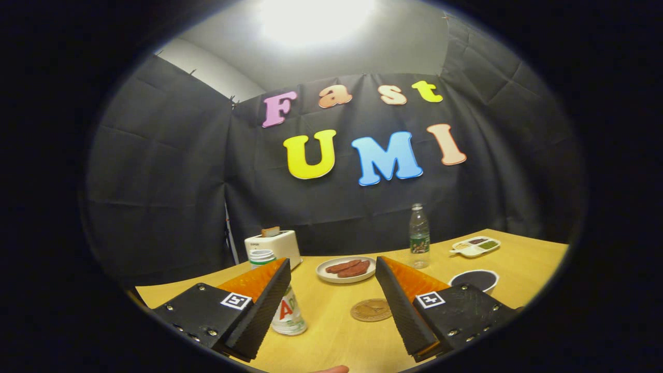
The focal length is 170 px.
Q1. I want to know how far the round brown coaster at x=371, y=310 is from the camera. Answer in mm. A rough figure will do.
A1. about 230 mm

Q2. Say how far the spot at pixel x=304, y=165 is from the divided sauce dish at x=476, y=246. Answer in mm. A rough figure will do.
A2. about 835 mm

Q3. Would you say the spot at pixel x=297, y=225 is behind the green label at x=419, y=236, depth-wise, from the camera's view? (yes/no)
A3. yes

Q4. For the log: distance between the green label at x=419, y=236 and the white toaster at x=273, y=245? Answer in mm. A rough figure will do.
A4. about 419 mm

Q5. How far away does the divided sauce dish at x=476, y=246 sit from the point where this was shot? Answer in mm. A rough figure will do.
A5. about 359 mm

